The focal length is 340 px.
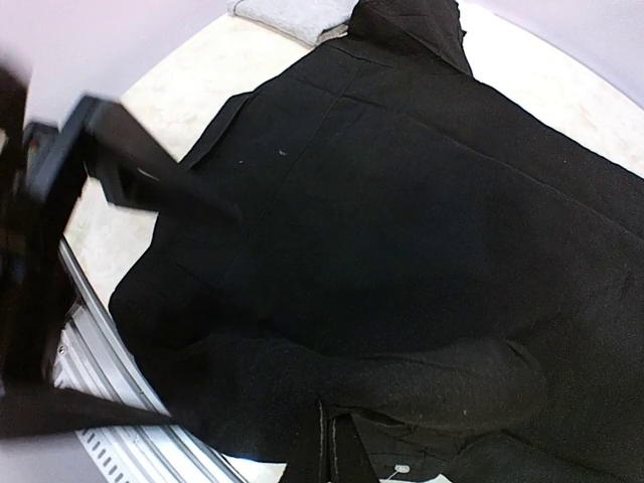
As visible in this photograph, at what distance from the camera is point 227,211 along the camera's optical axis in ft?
0.500

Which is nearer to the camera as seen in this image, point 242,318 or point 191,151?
point 242,318

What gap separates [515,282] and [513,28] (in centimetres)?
42.6

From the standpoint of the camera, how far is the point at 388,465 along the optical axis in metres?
0.230

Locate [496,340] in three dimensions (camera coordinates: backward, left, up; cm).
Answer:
(-26.5, -15.1, -8.8)

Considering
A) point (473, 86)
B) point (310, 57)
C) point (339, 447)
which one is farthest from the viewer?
point (310, 57)

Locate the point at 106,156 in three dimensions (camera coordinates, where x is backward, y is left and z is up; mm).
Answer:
(-124, 93, 36)

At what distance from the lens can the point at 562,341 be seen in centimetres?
26.0

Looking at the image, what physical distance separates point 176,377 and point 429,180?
31.1cm

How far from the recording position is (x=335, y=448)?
0.223ft

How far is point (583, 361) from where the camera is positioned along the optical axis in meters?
0.250

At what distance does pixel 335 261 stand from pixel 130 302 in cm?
22.0

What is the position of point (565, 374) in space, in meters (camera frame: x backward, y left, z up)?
(-0.249, -0.226, -0.126)

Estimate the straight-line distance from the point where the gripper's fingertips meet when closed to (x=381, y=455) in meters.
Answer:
0.183

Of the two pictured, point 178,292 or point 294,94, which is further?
point 294,94

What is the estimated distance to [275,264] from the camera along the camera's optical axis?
321 mm

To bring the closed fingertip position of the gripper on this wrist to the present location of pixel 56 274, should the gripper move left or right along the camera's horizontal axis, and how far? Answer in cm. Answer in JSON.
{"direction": "left", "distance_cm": 12.3}

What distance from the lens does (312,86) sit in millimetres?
397

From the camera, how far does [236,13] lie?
1.605ft

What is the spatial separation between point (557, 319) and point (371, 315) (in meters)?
0.183

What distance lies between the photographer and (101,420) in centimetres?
9.3

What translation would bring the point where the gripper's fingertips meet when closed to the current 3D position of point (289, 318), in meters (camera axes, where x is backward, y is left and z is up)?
(-0.208, 0.032, -0.017)

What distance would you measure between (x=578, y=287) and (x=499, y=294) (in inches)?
3.64

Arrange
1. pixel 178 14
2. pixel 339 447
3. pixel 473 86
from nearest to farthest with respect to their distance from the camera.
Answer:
pixel 339 447 → pixel 473 86 → pixel 178 14

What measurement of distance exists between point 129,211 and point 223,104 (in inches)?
7.26

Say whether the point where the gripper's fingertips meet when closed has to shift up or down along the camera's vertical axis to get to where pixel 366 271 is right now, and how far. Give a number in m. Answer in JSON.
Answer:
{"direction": "up", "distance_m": 0.025}

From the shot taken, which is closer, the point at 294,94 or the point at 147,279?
the point at 147,279
